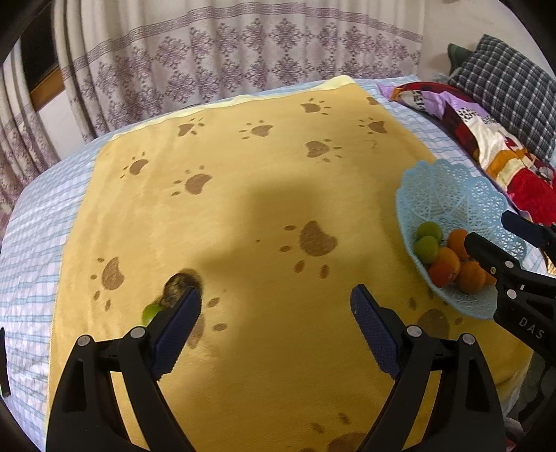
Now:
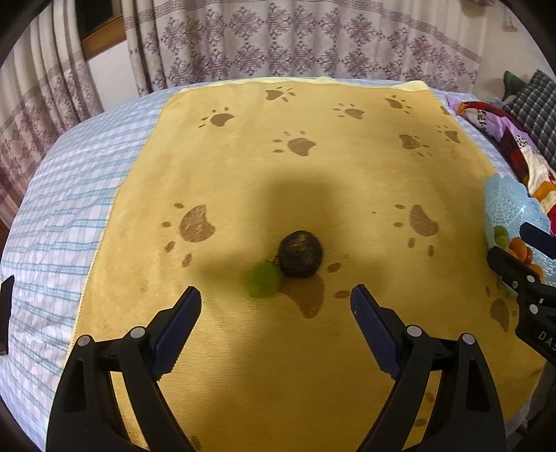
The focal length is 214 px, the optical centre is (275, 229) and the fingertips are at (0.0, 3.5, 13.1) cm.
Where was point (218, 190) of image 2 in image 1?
[127, 242]
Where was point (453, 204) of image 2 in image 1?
[363, 210]
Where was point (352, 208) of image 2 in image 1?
[234, 240]
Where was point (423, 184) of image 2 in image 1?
[325, 194]
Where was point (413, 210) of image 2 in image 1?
[306, 228]
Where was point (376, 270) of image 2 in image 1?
[254, 301]
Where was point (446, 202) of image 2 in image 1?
[353, 210]
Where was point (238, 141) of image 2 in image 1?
[147, 188]
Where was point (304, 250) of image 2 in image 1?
[177, 292]
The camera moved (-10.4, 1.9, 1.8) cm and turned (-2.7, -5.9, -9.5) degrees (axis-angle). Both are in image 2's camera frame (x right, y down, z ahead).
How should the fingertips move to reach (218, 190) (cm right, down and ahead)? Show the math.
Match in image 1: (127, 242)
Lens distortion: too large to triangulate
Depth by eye ≈ 23.1 cm
Right of the camera ≈ -6.5 cm
Down from the camera ≈ -4.4 cm
Offset = (right, down, depth) - fingertips = (-6.5, -4.4, 23.1) - (0.0, 3.5, 13.1) = (-6.5, -7.9, 10.0) cm
If I closed now, would that point be between the fingertips? no
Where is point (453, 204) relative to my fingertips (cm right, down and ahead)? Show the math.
Match in image 1: (363, 210)
Lens distortion: too large to triangulate
Depth by eye ≈ 21.5 cm
Right of the camera ≈ 24.2 cm
Down from the camera ≈ -3.4 cm
Offset = (right, down, depth) - fingertips = (24.2, -3.4, 21.5) - (0.0, 3.5, 13.1) = (24.2, -6.9, 8.4) cm
If I closed now, would that point be between the fingertips? no
